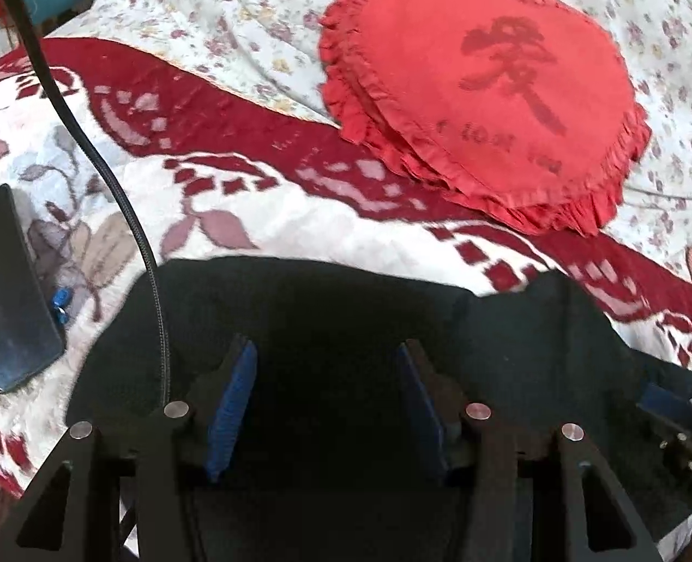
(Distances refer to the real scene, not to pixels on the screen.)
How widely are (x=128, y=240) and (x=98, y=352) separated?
0.124 meters

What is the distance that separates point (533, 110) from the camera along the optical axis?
25.4 cm

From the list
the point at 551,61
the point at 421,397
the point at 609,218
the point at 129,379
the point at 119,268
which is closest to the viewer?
the point at 421,397

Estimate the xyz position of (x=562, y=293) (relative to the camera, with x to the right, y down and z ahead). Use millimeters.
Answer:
(152, 10, 200)

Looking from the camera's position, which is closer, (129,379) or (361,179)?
(129,379)

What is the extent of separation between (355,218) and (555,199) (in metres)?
0.210

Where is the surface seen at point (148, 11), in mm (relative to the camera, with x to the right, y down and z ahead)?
(-319, -445, 345)

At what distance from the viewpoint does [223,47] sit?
1.193 ft

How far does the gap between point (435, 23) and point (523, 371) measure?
0.312 meters

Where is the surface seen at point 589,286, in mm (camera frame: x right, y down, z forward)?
(225, 8, 250)

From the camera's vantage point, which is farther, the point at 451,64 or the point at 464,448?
the point at 451,64

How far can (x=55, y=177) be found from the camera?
20.6 centimetres

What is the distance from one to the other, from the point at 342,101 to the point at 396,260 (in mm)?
213

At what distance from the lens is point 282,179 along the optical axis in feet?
0.896

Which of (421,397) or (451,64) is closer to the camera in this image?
(421,397)

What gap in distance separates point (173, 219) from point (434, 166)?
9.17 inches

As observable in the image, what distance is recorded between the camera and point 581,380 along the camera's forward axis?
0.542 feet

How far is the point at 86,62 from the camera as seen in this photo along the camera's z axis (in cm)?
23.7

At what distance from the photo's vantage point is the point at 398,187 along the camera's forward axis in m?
0.282

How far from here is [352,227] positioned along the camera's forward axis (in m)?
0.240

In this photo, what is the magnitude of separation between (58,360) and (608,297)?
451 mm

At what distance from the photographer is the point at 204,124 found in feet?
1.000

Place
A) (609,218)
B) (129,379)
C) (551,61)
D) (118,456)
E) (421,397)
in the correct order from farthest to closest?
1. (609,218)
2. (551,61)
3. (129,379)
4. (421,397)
5. (118,456)
